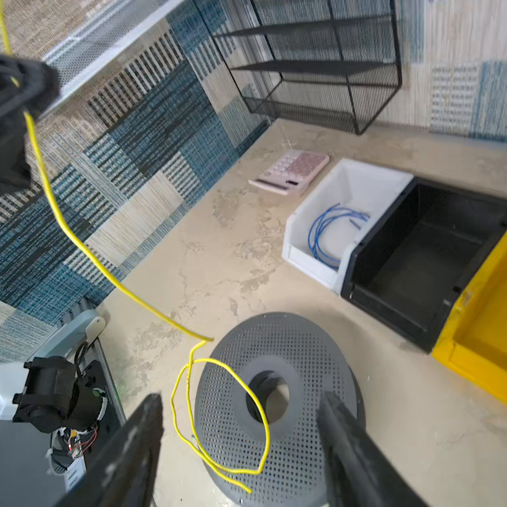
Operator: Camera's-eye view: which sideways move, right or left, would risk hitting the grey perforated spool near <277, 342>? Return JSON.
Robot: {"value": "right"}
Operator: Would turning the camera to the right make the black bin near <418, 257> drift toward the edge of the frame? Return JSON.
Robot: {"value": "no"}
